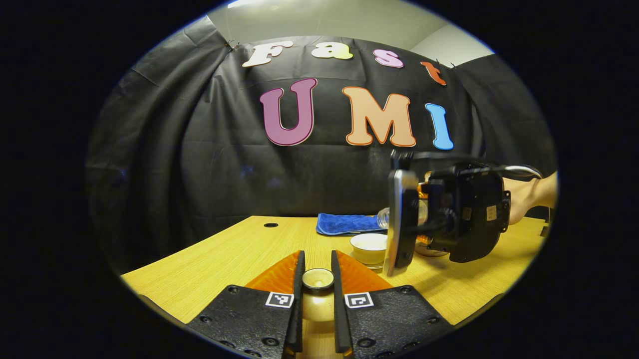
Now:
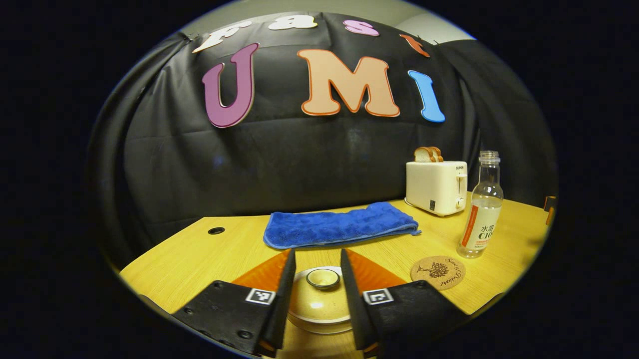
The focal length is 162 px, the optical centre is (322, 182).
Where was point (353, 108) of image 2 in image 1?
[381, 140]
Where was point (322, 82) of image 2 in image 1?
[360, 118]
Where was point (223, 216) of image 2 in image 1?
[271, 216]
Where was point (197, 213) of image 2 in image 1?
[249, 211]
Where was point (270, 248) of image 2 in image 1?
[323, 236]
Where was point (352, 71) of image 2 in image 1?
[382, 108]
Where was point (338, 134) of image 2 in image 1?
[370, 159]
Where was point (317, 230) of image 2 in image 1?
[356, 223]
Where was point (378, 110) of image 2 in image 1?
[400, 142]
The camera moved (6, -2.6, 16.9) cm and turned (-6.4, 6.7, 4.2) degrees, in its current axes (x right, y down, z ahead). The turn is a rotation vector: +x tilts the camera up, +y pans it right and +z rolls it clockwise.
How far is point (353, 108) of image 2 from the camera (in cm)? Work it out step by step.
Same point in image 1: (381, 140)
Lens distortion: too large to triangulate
Depth ~ 43.0 cm
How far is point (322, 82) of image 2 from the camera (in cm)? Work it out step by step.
Same point in image 1: (360, 118)
Lens distortion: too large to triangulate
Depth ~ 38.9 cm
